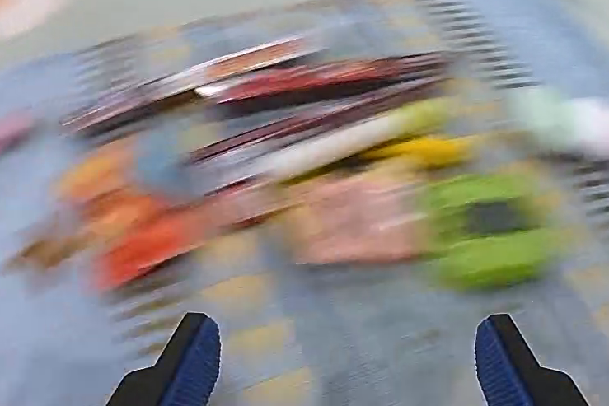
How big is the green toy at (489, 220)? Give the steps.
Real size ≈ 5.9 cm
Opposite edges: (484, 175), (498, 287)
Size in the image = √((498 − 484)² + (287 − 175)²) = 113 px
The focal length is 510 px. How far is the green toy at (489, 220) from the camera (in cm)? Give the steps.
Depth = focal length × real size / size in the image = 510 × 5.9 / 113 = 26.6 cm
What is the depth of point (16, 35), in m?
0.33
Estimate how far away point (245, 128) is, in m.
0.29
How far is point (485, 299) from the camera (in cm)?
24.8
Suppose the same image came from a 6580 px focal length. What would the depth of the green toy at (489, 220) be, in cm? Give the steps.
Depth = focal length × real size / size in the image = 6580 × 5.9 / 113 = 343.6 cm
